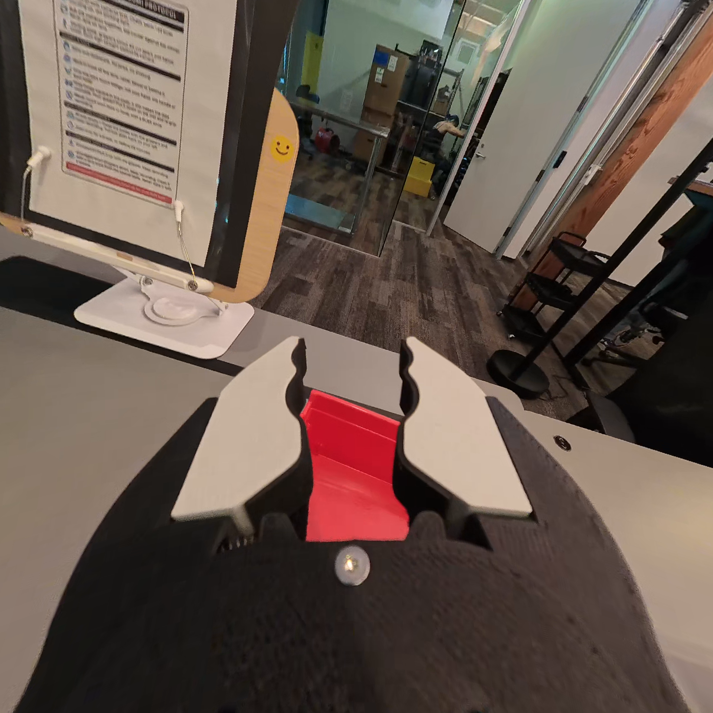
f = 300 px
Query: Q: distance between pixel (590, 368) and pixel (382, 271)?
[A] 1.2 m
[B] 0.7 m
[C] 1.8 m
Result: C
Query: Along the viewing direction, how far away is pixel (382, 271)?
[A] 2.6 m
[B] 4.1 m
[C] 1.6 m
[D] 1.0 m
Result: A
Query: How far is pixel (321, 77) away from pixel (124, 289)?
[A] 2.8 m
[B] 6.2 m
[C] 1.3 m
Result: B
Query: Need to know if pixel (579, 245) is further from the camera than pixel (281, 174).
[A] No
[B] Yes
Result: B
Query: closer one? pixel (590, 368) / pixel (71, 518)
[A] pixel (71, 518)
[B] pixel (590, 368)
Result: A
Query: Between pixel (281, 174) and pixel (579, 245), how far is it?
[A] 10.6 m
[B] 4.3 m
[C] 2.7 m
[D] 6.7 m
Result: C
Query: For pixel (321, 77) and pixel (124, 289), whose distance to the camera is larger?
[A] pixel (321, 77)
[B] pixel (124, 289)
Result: A
